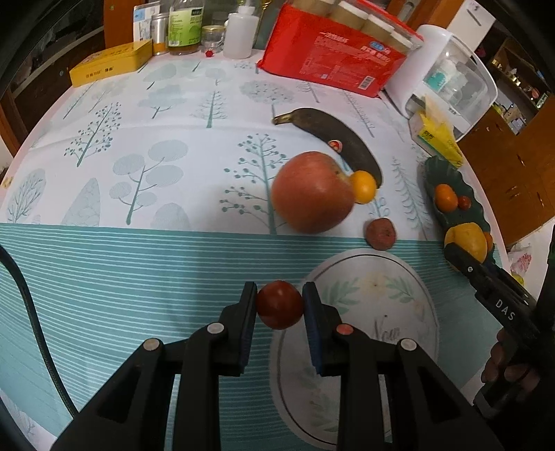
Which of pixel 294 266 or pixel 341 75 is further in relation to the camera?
pixel 341 75

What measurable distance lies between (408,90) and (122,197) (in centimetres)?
55.9

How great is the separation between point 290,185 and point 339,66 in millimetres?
332

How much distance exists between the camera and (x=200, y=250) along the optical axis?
0.158m

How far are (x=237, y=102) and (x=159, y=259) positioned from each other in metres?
0.225

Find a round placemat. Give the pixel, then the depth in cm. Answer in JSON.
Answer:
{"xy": [375, 298], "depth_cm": 17.7}

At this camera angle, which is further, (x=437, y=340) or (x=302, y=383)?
(x=437, y=340)

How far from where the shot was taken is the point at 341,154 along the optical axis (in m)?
0.236

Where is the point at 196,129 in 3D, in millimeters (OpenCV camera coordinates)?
(-91, -120, 209)

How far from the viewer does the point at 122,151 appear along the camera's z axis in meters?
0.174

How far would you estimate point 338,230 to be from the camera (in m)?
0.197

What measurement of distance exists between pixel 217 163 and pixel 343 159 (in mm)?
151

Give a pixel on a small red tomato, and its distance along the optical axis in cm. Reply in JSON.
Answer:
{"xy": [279, 304], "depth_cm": 10.2}

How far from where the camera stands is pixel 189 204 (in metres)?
0.170

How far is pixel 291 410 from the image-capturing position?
4.79 inches

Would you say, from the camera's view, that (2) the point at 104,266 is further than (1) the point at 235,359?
Yes

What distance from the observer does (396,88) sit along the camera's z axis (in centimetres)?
36.8

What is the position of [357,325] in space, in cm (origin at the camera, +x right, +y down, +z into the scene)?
(7.0, 7.8, 16.3)

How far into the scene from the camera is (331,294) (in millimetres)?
169
